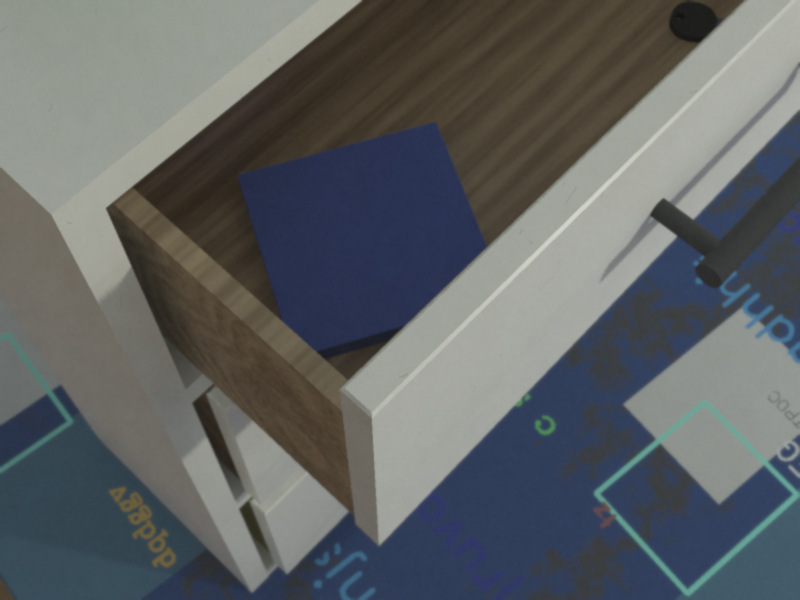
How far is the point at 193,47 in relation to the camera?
0.33 m

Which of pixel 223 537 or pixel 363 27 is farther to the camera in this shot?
pixel 223 537

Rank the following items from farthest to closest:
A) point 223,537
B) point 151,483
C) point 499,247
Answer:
point 151,483 → point 223,537 → point 499,247

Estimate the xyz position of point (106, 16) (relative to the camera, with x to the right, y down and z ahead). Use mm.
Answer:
(-87, -84, 338)

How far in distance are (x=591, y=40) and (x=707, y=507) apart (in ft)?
1.20

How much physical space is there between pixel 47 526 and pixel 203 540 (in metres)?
0.11

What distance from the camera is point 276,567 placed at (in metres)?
0.74

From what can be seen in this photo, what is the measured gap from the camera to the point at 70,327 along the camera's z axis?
1.489ft

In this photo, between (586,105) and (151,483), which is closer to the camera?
(586,105)

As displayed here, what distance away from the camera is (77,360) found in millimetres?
523

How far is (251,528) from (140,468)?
0.255 feet

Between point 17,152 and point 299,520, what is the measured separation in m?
0.39

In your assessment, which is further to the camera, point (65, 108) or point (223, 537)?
point (223, 537)

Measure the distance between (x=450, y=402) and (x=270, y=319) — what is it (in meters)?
0.06

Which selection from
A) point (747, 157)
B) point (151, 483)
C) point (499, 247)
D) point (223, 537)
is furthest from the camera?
point (151, 483)

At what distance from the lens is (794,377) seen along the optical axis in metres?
0.80

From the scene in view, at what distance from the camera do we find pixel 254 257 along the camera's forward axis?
0.47 meters

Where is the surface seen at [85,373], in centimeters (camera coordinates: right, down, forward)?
(-14.8, 3.5, 53.7)

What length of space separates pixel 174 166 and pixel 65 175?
0.449 ft

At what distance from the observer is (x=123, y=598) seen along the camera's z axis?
73.1 centimetres

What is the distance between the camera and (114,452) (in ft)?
2.50

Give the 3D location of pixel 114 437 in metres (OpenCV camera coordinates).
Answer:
(-0.169, 0.081, 0.675)

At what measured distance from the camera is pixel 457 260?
46.1 centimetres
